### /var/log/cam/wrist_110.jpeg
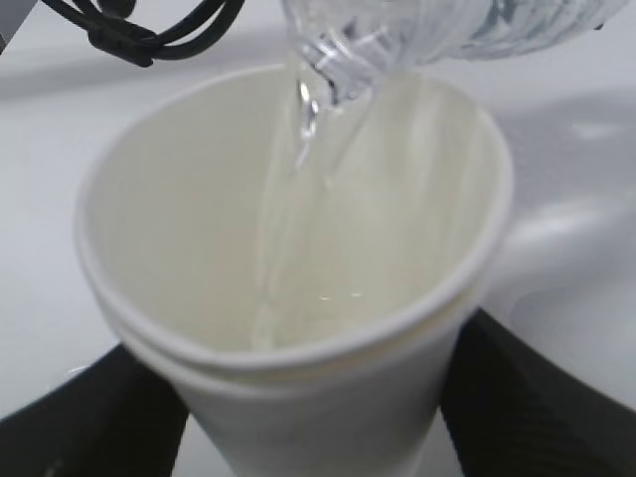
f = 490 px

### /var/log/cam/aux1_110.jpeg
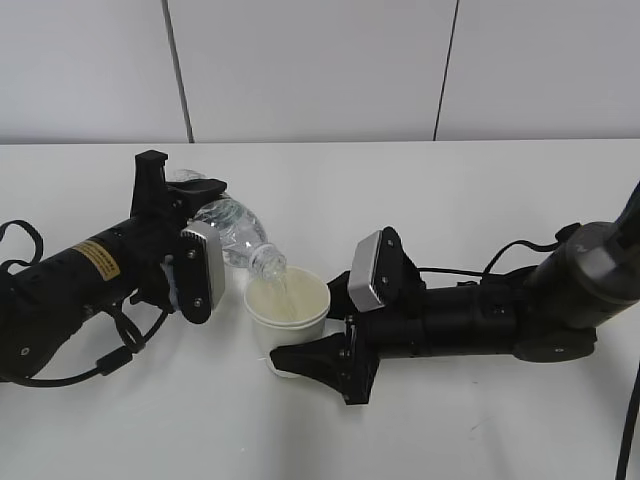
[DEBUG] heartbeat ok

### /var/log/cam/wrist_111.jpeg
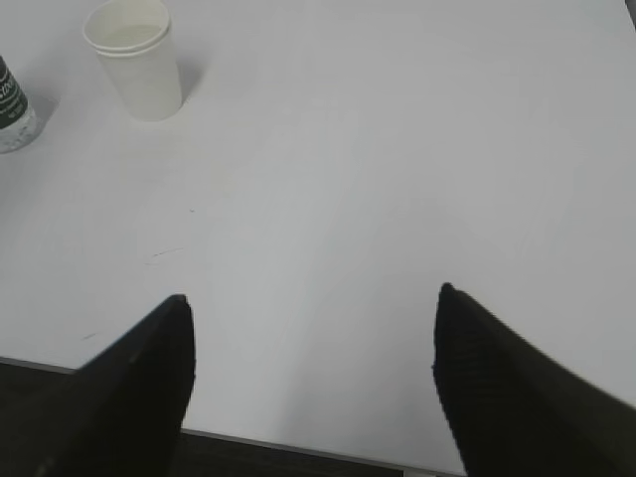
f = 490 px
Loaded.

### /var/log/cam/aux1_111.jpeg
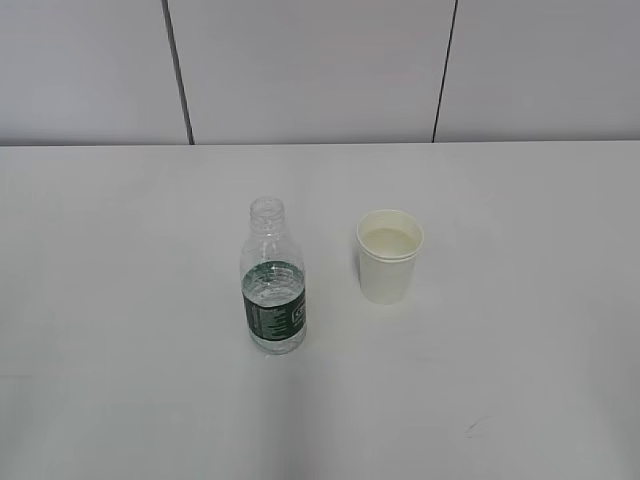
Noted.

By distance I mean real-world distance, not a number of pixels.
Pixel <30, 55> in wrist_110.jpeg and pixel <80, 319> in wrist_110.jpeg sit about 0.366 metres from each other.
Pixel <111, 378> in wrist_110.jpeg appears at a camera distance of 0.081 metres.
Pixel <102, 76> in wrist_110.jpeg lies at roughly 0.398 metres from the camera.
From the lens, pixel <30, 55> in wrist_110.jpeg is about 0.455 metres away.
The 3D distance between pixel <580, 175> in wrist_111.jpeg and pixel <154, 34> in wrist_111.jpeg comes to 0.385 metres.
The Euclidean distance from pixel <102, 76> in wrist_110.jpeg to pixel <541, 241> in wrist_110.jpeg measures 0.354 metres.
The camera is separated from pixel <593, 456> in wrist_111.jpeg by 0.060 metres.
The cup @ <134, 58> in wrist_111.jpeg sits 0.390 metres from the camera.
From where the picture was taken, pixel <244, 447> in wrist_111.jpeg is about 0.311 metres away.
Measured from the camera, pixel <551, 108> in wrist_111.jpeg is 0.478 metres away.
